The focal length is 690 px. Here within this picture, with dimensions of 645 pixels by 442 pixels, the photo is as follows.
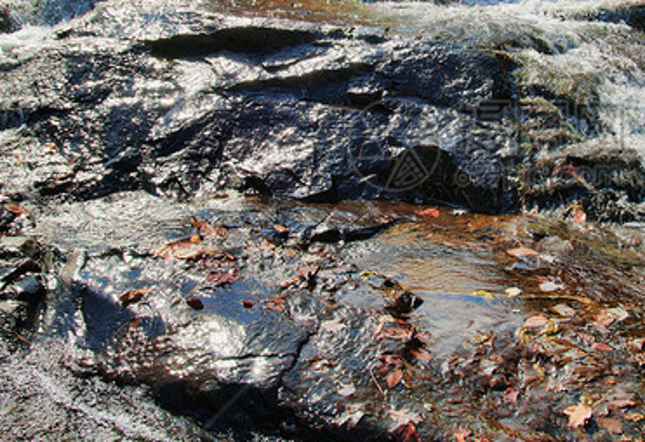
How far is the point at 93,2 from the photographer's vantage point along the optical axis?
28.8ft

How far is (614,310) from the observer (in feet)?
11.1

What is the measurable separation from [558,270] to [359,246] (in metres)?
1.21

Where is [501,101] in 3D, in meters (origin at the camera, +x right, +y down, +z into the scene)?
(1.41, -0.93, 5.21)

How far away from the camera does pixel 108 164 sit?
5.33 meters

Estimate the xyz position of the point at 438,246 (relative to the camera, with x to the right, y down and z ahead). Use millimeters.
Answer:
(734, 153, 4256)

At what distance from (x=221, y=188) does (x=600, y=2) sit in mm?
4866

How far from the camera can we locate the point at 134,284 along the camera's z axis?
13.0ft

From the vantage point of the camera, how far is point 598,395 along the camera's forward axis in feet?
9.40

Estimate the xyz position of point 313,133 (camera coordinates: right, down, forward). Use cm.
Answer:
(-3, -67, 527)

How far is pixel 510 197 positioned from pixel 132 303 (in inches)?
97.0

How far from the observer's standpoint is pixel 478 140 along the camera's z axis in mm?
4980

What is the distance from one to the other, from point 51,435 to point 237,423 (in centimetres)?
71

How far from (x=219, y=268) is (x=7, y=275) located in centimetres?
105

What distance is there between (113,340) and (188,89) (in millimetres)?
2620

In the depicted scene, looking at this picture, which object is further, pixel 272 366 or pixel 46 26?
pixel 46 26

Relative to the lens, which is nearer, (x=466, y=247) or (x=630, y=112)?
(x=466, y=247)

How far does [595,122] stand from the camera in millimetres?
5136

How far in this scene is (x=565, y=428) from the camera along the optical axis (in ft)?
9.01

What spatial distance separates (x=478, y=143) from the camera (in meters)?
4.96

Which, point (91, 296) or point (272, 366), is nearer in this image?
point (272, 366)

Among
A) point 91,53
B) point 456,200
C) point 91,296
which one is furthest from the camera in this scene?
point 91,53

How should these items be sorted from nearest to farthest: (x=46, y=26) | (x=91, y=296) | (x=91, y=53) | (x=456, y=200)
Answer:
1. (x=91, y=296)
2. (x=456, y=200)
3. (x=91, y=53)
4. (x=46, y=26)
